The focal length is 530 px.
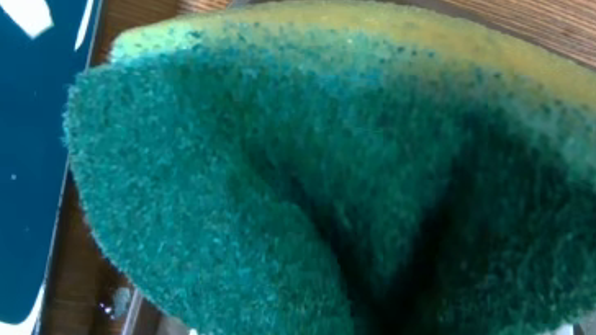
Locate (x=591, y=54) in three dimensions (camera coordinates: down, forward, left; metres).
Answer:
(-0.054, 0.232, -0.138)

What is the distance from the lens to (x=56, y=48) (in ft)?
0.688

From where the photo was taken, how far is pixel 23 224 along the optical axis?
22.4 cm

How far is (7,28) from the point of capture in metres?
0.207

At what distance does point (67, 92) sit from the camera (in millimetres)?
214

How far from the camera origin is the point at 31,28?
8.16 inches

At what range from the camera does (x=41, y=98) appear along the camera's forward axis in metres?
0.214

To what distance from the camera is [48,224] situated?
22.6cm

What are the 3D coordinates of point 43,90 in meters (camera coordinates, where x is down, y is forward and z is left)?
(-0.029, 0.213, 0.093)

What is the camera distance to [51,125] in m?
0.216

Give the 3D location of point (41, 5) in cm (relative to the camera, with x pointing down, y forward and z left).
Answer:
(-5.8, 20.6, 9.0)

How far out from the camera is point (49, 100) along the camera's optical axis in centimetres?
21.4
